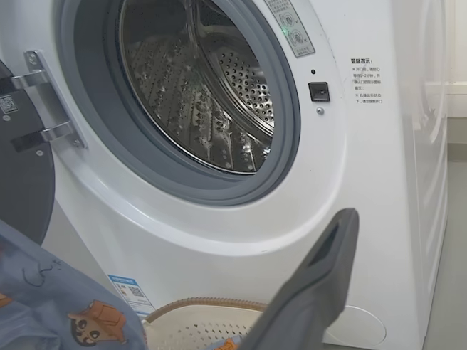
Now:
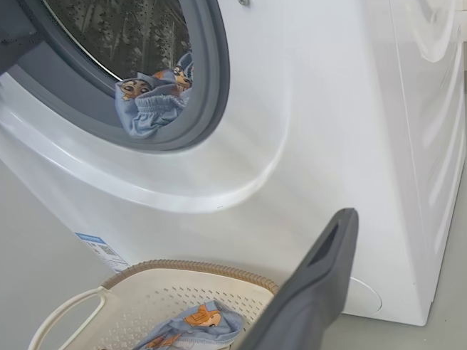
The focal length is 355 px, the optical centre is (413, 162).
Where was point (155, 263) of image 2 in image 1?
[193, 300]
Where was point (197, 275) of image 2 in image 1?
[228, 312]
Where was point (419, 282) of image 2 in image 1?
[417, 313]
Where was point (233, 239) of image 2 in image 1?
[267, 279]
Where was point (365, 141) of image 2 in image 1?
[390, 202]
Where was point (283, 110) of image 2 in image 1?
[334, 179]
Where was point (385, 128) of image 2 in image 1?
[405, 193]
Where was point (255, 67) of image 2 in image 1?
[318, 150]
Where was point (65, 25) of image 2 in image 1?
[146, 105]
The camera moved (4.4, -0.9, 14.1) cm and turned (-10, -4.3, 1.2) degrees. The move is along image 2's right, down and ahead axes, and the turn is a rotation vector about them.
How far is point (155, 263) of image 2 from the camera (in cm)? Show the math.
Match in image 1: (193, 300)
Lens distortion: small
Without the rotation = (193, 300) rotated by (10, 4.3, -1.2) degrees = (240, 232)
Disparity in x = 240 - 155 = 85 px
Pixels from centre = 240 - 413 = -173 px
Depth = (focal length × move right - pixels from centre × move ahead) / disparity = (355 × 4.4 - (-173) × 14.1) / 85 = (1562 - (-2439.3)) / 85 = 4001.3 / 85 = 47.1 cm
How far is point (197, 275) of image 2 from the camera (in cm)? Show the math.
Match in image 1: (228, 312)
Lens distortion: small
Without the rotation = (228, 312) rotated by (10, 4.3, -1.2) degrees = (272, 243)
Disparity in x = 272 - 197 = 75 px
Pixels from centre = 272 - 413 = -141 px
Depth = (focal length × move right - pixels from centre × move ahead) / disparity = (355 × 4.4 - (-141) × 14.1) / 75 = (1562 - (-1988.1)) / 75 = 3550.1 / 75 = 47.3 cm
